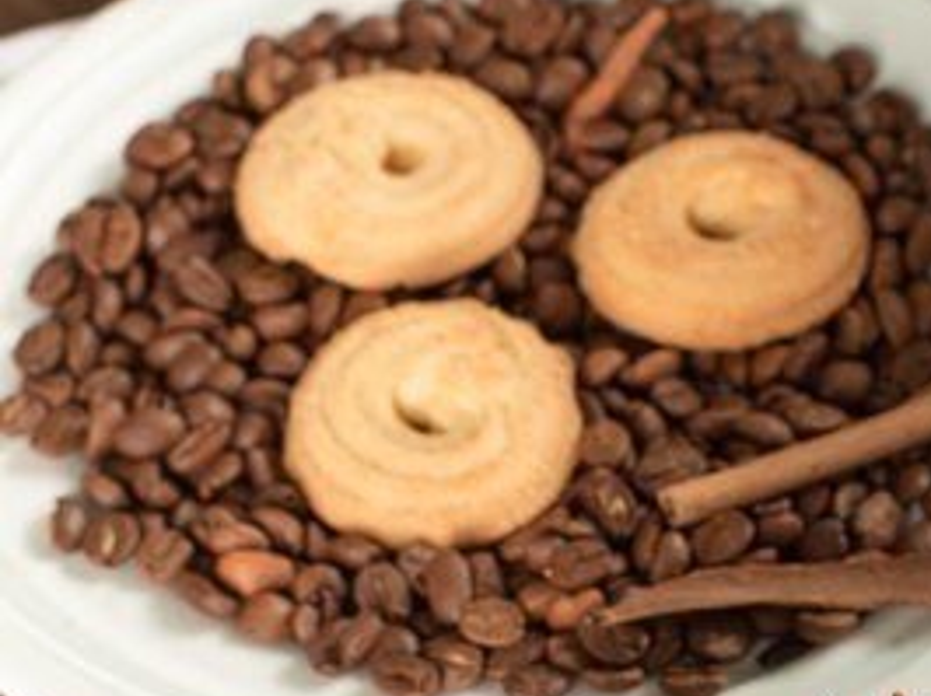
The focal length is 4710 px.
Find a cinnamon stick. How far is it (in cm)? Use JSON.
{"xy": [880, 431], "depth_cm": 80.4}
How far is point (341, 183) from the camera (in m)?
0.832
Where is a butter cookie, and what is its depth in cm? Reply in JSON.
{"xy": [390, 180], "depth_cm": 83.2}
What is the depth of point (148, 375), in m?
0.821
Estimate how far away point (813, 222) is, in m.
0.829
